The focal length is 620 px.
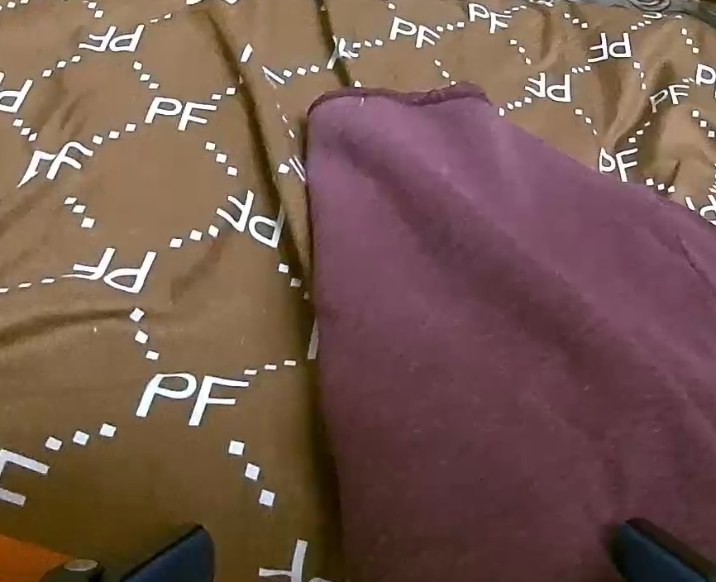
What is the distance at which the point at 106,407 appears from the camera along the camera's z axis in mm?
181

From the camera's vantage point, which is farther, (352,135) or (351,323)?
(352,135)

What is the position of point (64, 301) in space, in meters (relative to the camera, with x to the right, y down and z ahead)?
(-0.102, 0.001, 0.199)

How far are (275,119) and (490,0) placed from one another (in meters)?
0.237

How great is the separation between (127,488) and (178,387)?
0.139 ft

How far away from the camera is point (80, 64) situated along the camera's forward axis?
293 mm

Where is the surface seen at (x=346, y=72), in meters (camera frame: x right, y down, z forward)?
(-0.008, -0.126, 0.339)

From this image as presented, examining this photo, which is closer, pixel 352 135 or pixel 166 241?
pixel 166 241

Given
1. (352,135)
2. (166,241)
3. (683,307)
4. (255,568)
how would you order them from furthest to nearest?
(352,135) → (166,241) → (683,307) → (255,568)

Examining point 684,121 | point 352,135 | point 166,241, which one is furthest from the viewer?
point 684,121

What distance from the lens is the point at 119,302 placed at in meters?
0.213

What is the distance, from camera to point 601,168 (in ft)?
1.238

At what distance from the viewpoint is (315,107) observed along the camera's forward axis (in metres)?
0.306

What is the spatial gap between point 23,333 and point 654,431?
202mm

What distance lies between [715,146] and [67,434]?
417 millimetres

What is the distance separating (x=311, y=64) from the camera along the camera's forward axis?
0.340 metres

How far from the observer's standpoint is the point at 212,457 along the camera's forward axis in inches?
7.27

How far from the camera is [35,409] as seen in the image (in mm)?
168

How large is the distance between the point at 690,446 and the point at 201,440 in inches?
5.95

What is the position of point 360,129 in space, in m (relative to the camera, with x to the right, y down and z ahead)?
(0.000, -0.077, 0.287)

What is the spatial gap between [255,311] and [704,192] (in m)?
0.290

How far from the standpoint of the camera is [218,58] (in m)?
0.320

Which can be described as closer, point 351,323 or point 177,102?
point 351,323
